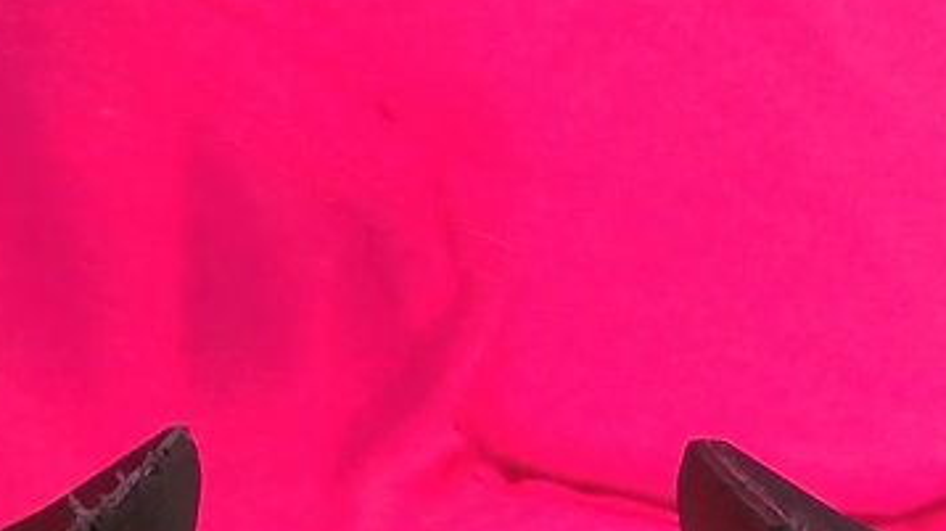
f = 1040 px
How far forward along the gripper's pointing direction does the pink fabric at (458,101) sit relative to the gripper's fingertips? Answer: 93 millimeters
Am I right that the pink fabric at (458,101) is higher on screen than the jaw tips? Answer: Yep
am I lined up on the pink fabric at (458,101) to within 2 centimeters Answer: Yep
